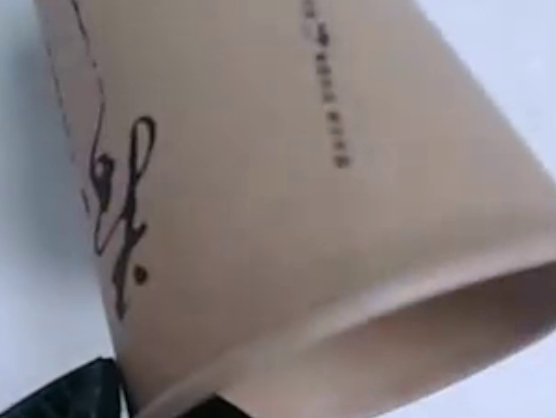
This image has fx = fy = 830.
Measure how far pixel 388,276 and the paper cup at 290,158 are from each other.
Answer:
2.0 cm
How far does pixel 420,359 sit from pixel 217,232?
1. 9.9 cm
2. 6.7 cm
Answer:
2. 6.7 cm
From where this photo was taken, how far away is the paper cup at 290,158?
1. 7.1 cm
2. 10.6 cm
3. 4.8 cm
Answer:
2. 10.6 cm
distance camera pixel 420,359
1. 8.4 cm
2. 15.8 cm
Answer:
2. 15.8 cm
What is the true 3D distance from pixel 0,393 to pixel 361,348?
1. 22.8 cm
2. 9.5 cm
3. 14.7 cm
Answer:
2. 9.5 cm
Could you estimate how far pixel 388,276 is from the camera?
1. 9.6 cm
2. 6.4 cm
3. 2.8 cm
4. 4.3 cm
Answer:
1. 9.6 cm
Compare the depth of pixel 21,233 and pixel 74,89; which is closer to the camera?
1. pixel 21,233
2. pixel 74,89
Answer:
2. pixel 74,89
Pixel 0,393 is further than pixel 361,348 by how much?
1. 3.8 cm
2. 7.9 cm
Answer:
1. 3.8 cm
